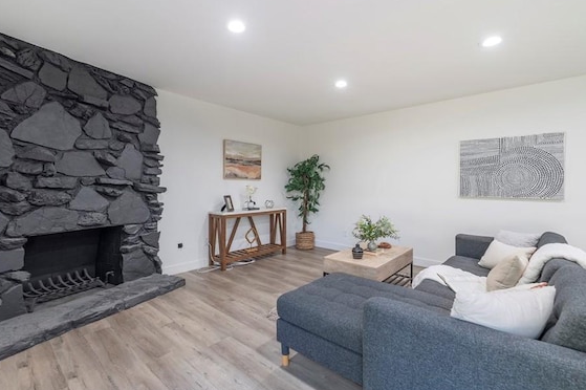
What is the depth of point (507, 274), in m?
2.064
